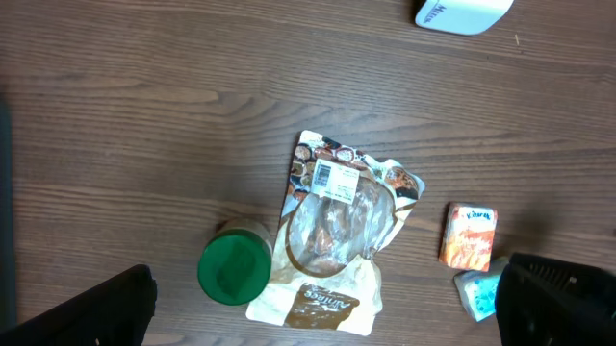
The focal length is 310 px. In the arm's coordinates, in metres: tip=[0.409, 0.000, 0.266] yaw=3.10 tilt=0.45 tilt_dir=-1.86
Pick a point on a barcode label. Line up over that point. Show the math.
Barcode label: pixel (334, 178)
Where the gripper would land: (280, 198)
Gap right in the picture ≈ 0.057 m
Gap up in the picture ≈ 0.025 m
Picture right, in the arm's axes = (cos(yaw), sin(yaw)) = (cos(3.10), sin(3.10)) = (-0.999, 0.042)
Picture up, in the arm's axes = (-sin(yaw), cos(yaw)) = (-0.042, -0.999)
Move = gap right × picture right + gap up × picture up = 0.057 × (-0.999, 0.042) + 0.025 × (-0.042, -0.999) = (-0.058, -0.023) m
New position = tip + move = (0.409, 0.000) + (-0.058, -0.023) = (0.351, -0.023) m
Length of the move = √((-0.058)² + (-0.023)²) = 0.062 m
Lined up before the move (within 0.02 m)? 0.062 ≥ 0.02, so no
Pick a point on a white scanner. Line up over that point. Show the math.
White scanner: pixel (465, 17)
Where the gripper would land: (280, 198)
Gap right in the picture ≈ 0.200 m
Gap up in the picture ≈ 0.205 m
Picture right, in the arm's axes = (cos(yaw), sin(yaw)) = (cos(3.10), sin(3.10)) = (-0.999, 0.042)
Picture up, in the arm's axes = (-sin(yaw), cos(yaw)) = (-0.042, -0.999)
Move = gap right × picture right + gap up × picture up = 0.200 × (-0.999, 0.042) + 0.205 × (-0.042, -0.999) = (-0.208, -0.196) m
New position = tip + move = (0.409, 0.000) + (-0.208, -0.196) = (0.201, -0.196) m
Length of the move = √((-0.208)² + (-0.196)²) = 0.286 m
Lined up before the move (within 0.02 m)? 0.286 ≥ 0.02, so no
